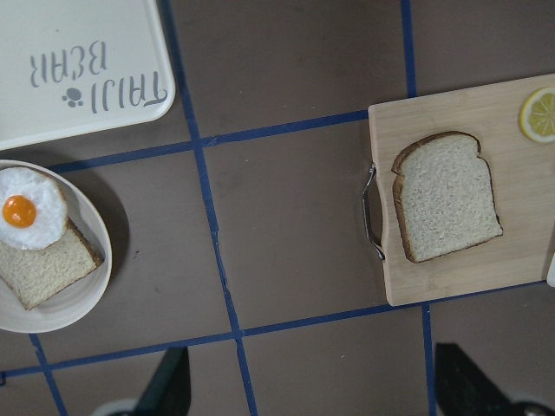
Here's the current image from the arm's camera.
For the bread at (442, 185), the width is 4.1 inches.
Judging by eye, the bread at (442, 185) is 17.1 inches from the camera.
As the crow flies, the bread at (442, 185) to the plate at (74, 302) is 17.2 inches.
In this image, the depth of the tray at (513, 259) is roughly 18.8 inches.
